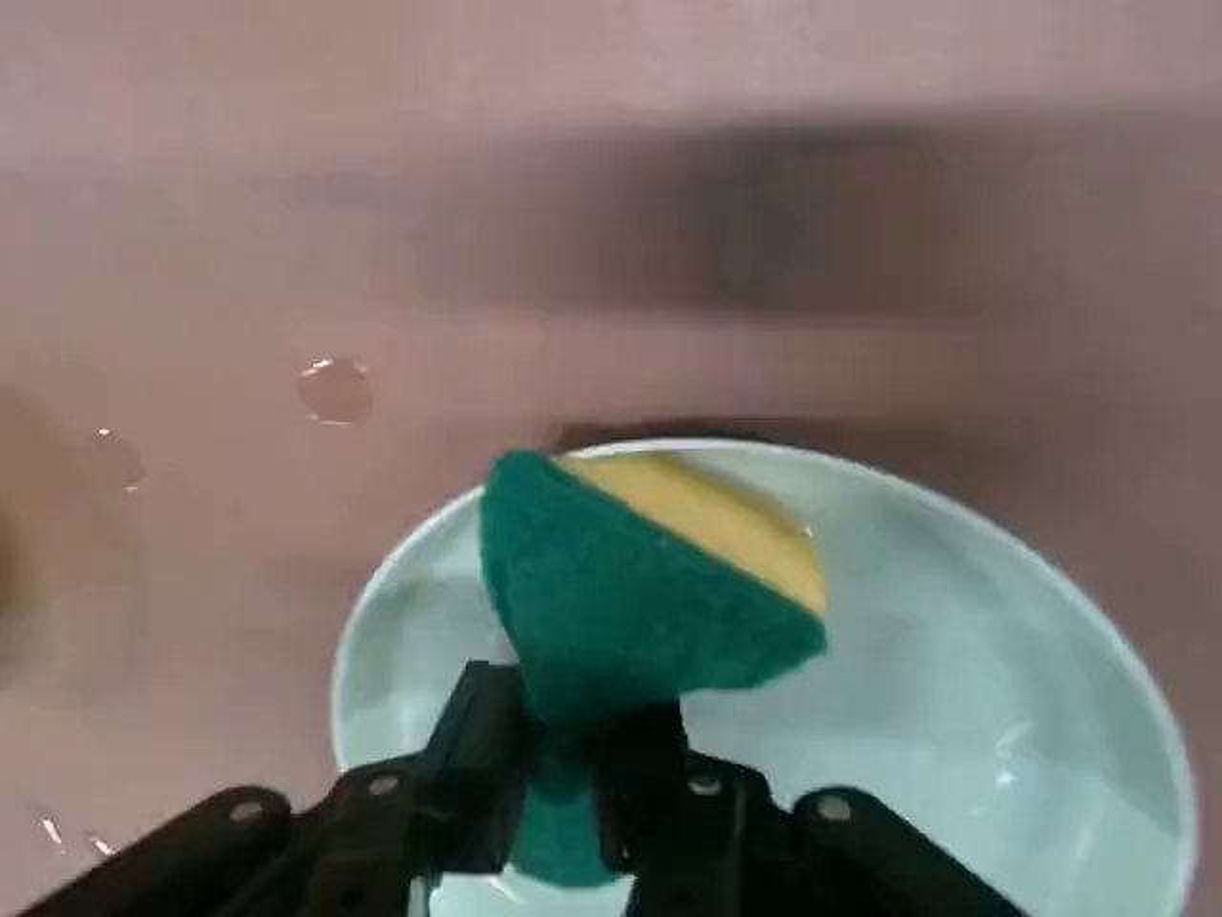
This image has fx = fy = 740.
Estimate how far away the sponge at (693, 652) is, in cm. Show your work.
Real size ≈ 5.4 cm
Opposite edges: (522, 672), (826, 638)
Apparent size = √((826 - 522)² + (672 - 638)²) = 306 px
Depth = focal length × real size / apparent size = 740 × 5.4 / 306 = 13.1 cm
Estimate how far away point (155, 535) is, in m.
0.197
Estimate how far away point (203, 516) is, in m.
0.190
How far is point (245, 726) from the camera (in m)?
0.219
